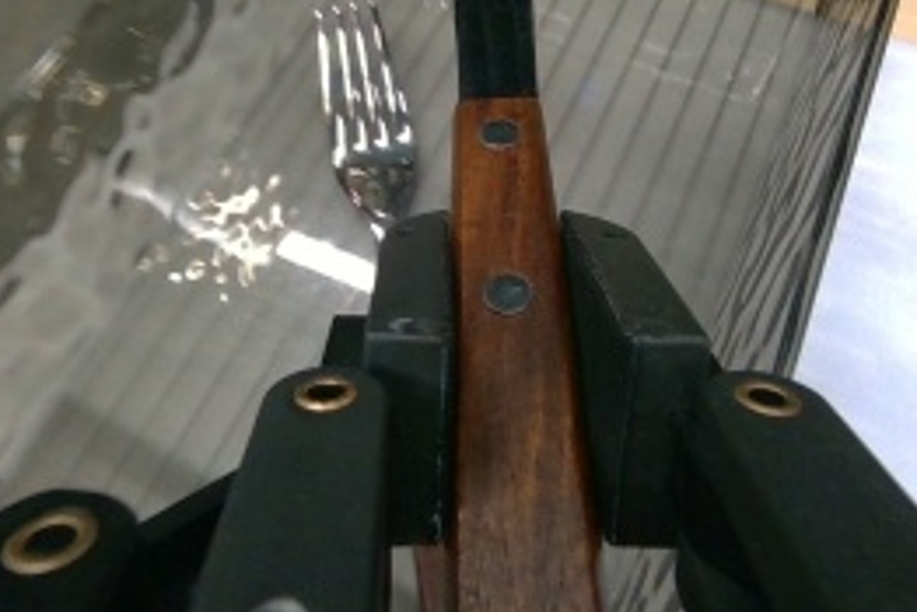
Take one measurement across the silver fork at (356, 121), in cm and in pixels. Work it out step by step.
Real size ≈ 2.5 cm
Endpoints: (328, 125), (408, 114)
Apparent size = √((408 - 328)² + (125 - 114)²) = 81 px
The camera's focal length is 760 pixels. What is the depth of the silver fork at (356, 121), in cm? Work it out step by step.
Depth = focal length × real size / apparent size = 760 × 2.5 / 81 = 23.5 cm
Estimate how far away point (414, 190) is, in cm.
22.1
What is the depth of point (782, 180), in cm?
18.5
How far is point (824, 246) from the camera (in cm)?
13.0
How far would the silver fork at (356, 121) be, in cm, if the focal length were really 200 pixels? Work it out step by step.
Depth = focal length × real size / apparent size = 200 × 2.5 / 81 = 6.2 cm
